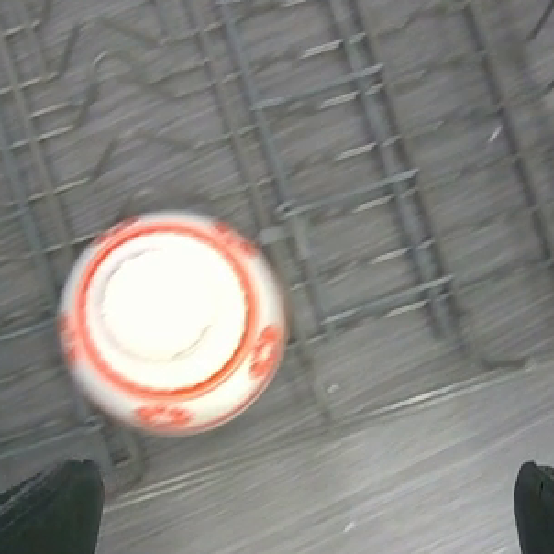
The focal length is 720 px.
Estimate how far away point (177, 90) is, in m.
0.378
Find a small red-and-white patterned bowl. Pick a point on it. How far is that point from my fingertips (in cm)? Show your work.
Where the fingertips would meet: at (306, 475), depth ≈ 14.9 cm
Small red-and-white patterned bowl: at (171, 323), depth ≈ 31.1 cm
Ahead = object depth − fingertip depth = 31.1 − 14.9 = 16.2 cm
Right of the fingertips ≈ -6.2 cm
Down from the fingertips ≈ -4.6 cm
Straight-line distance = √(ahead² + right² + down²) = √(16.2² + (-6.2)² + (-4.6)²) = 17.9 cm
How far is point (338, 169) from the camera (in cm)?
38.0
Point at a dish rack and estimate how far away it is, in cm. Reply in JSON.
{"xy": [428, 125], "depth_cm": 38.1}
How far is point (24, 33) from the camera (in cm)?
37.4
